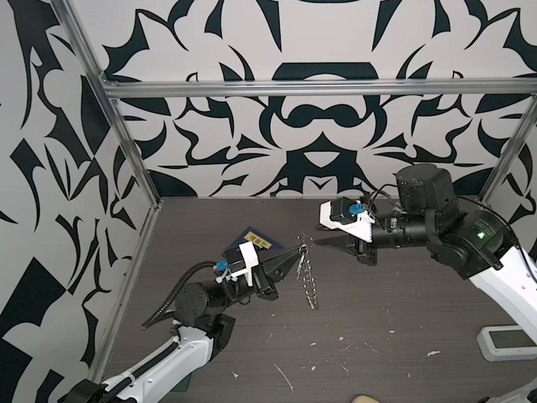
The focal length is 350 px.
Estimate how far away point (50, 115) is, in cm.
77.7
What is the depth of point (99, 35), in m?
0.854
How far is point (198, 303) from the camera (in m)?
0.544
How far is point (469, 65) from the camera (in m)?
0.922
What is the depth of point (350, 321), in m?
0.946
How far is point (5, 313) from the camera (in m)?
0.648
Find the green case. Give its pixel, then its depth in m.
(182, 387), 0.826 m
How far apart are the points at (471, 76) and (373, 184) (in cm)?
43.8
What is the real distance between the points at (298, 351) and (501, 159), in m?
0.885
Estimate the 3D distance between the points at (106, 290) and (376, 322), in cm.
76.7
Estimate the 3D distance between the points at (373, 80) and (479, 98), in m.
0.320
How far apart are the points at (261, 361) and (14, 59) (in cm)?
83.3
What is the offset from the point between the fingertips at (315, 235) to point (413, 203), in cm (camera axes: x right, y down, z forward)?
13.1, -4.5, -12.4
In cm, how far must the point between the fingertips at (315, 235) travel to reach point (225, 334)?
24.0
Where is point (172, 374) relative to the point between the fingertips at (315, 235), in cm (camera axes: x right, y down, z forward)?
-21.5, 20.7, -8.2
